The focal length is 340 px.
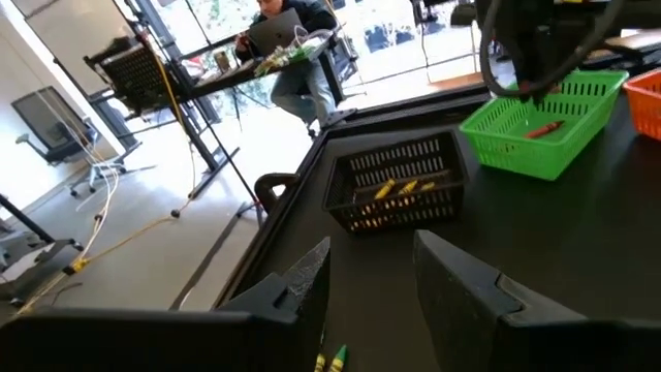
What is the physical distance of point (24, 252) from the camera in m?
2.73

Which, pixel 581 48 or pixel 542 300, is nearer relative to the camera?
pixel 542 300

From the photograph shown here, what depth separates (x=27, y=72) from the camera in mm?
3174

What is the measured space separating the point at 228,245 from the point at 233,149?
133.0cm

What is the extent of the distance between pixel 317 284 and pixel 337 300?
0.26 m

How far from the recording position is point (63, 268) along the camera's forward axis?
2.44m

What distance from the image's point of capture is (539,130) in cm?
40.9

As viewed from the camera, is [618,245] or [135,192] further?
[135,192]

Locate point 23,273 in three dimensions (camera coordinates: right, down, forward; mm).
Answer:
(-2249, 609, 2398)

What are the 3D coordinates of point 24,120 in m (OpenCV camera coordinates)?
(-3.048, -0.678, 3.260)

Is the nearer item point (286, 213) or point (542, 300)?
point (542, 300)

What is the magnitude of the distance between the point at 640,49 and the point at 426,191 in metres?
0.39

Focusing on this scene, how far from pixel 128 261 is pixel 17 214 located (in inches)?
55.35

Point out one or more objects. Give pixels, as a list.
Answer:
- black mesh bin [398, 191]

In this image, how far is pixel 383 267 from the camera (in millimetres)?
338

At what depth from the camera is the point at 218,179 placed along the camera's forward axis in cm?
275.8

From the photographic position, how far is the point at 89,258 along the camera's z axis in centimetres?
245.3

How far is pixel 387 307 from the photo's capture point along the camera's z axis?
0.30 m
